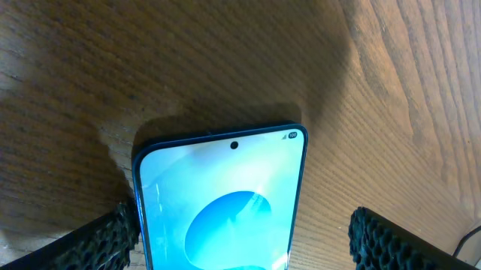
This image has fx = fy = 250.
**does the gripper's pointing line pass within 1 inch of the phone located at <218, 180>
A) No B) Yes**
B

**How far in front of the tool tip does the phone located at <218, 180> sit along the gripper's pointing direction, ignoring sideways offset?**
0.010 metres

